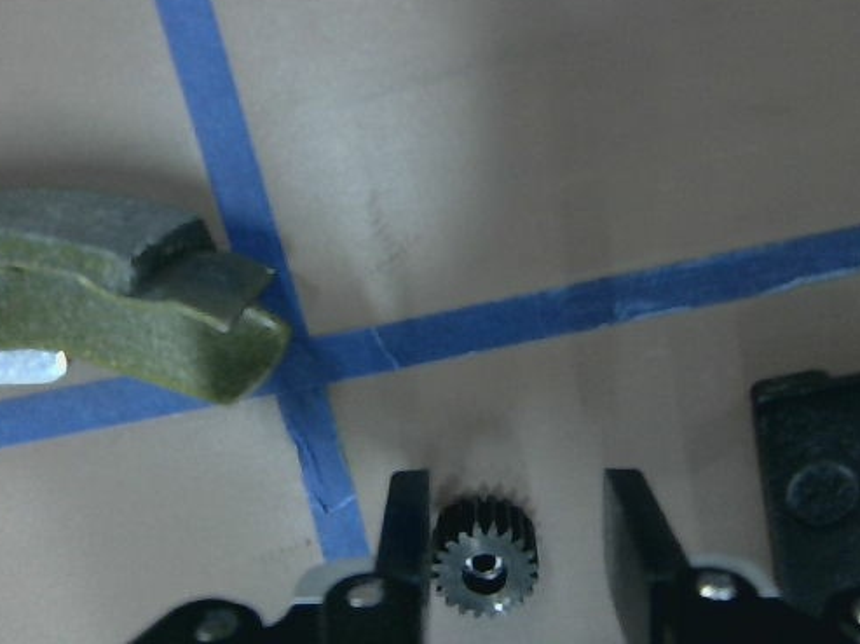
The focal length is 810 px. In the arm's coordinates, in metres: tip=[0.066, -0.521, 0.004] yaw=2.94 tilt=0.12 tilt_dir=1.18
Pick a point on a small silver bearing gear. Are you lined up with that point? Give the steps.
Small silver bearing gear: at (485, 543)
Going straight down, the gripper lands at: (514, 506)
Error right in the picture ≈ -0.006 m
Error up in the picture ≈ -0.005 m
Picture right, in the arm's axes = (cos(yaw), sin(yaw)) = (cos(2.94), sin(2.94)) = (-0.980, 0.200)
Picture up, in the arm's axes = (-sin(yaw), cos(yaw)) = (-0.200, -0.980)
Move = error right × picture right + error up × picture up = -0.006 × (-0.980, 0.200) + (-0.005) × (-0.200, -0.980) = (0.007, 0.004) m
New position = tip + move = (0.066, -0.521) + (0.007, 0.004) = (0.073, -0.517) m
Distance to move = √(0.007² + 0.004²) = 0.008 m
Lined up (within 0.02 m)? 0.008 < 0.02, so yes
